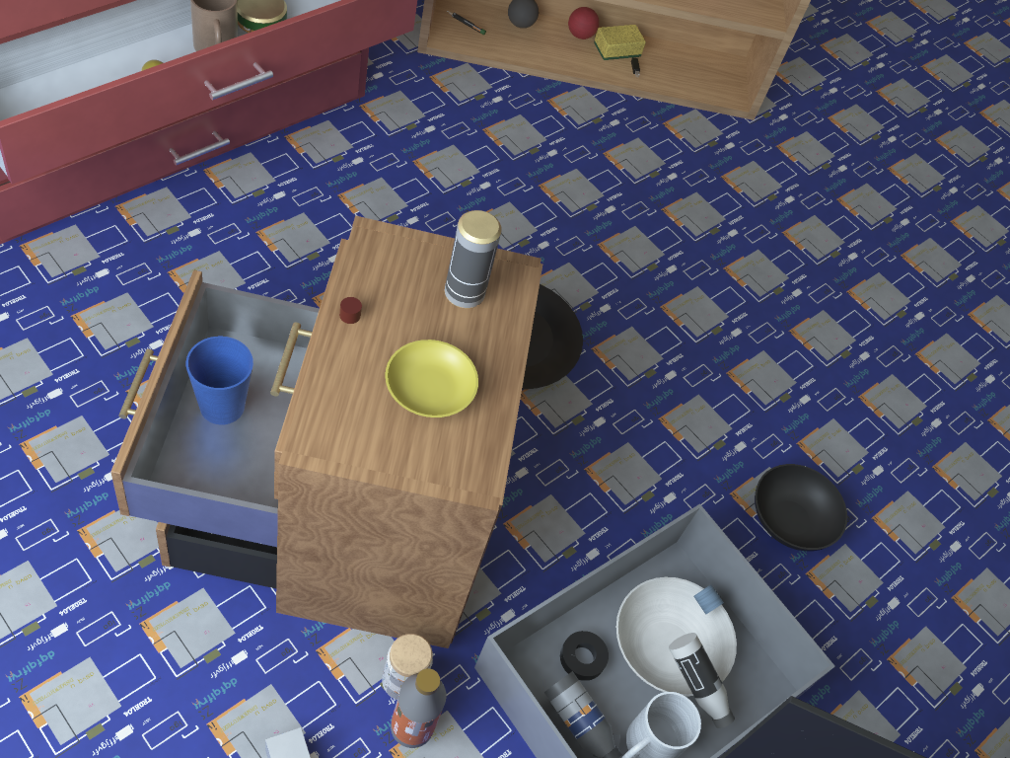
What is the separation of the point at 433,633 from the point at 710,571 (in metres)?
0.454

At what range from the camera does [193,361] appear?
1540 mm

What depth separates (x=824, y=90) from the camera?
251.8 centimetres

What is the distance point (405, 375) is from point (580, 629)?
21.68 inches

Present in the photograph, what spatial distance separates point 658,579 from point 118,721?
2.585 ft

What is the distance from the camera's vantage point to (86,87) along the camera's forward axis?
5.730ft

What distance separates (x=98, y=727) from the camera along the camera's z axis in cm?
148.9

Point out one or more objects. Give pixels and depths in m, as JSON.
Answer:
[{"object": "bowl", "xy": [666, 621], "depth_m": 1.711}, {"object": "bottle", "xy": [702, 678], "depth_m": 1.563}]

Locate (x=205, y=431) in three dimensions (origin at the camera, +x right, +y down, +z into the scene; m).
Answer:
(-0.423, 0.075, 1.585)

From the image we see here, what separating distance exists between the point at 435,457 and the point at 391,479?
6.0 centimetres

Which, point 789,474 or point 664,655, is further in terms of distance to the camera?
point 789,474

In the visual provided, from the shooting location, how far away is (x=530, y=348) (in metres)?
1.962

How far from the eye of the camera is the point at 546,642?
65.50 inches

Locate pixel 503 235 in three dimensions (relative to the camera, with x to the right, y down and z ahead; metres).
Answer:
(-0.003, -0.269, 2.106)

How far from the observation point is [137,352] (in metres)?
1.824

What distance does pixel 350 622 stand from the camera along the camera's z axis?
1.609 meters

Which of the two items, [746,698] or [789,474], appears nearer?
[746,698]

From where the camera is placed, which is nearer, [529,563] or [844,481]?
[529,563]
